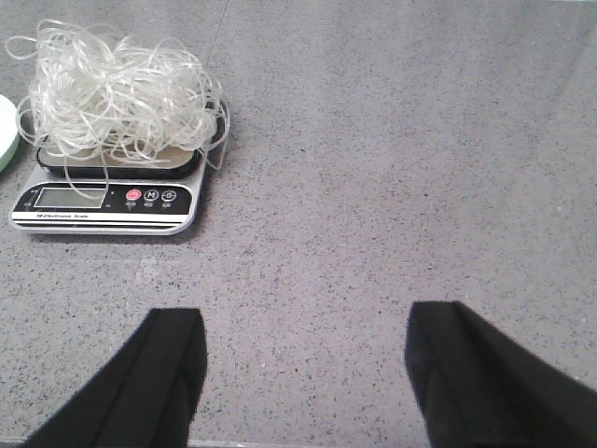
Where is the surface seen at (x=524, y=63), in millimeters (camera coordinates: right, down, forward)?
(283, -184, 572)

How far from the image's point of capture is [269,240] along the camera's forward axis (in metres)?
0.381

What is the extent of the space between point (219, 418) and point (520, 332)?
0.214 metres

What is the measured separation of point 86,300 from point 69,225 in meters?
0.064

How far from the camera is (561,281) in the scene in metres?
0.355

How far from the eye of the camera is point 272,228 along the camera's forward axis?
39.0cm

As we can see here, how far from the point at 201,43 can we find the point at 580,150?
18.04 inches

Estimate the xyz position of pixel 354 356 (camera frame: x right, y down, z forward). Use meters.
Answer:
(0.040, 0.097, 0.314)

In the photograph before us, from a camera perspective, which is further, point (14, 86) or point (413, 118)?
point (14, 86)

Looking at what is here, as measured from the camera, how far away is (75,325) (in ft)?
1.076

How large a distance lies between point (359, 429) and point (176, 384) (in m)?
0.229

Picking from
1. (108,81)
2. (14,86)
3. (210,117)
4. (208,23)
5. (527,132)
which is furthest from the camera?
(208,23)

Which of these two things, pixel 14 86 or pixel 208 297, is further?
pixel 14 86

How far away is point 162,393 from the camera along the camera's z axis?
7.9 centimetres

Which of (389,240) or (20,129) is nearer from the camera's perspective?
(389,240)

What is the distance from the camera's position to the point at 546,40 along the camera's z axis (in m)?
0.613

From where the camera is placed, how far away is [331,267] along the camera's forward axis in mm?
363

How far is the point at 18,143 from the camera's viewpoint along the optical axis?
451 mm

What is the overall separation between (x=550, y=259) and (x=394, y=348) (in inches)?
6.14

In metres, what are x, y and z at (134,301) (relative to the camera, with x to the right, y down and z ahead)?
(-0.119, 0.065, 0.342)

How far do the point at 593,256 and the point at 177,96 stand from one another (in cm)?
36.4

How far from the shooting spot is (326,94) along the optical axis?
0.525 meters

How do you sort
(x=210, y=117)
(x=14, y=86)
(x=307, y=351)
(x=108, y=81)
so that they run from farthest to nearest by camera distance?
1. (x=14, y=86)
2. (x=210, y=117)
3. (x=108, y=81)
4. (x=307, y=351)
